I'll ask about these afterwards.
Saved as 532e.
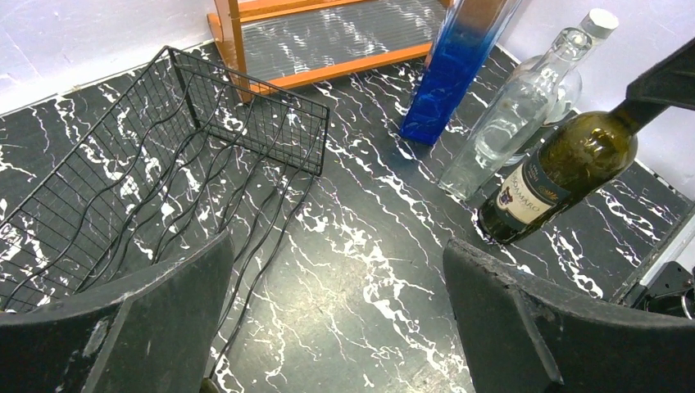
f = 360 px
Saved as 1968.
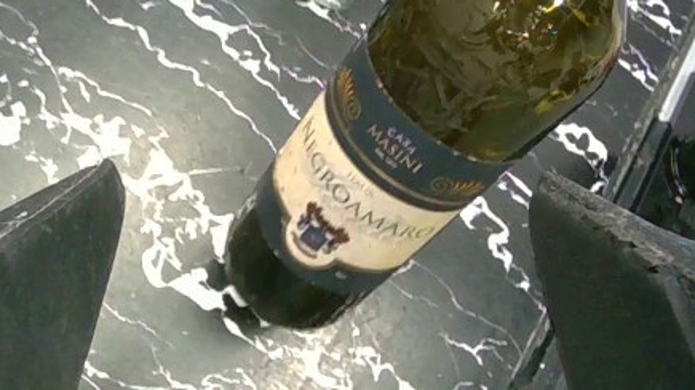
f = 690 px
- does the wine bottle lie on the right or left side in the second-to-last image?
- Right
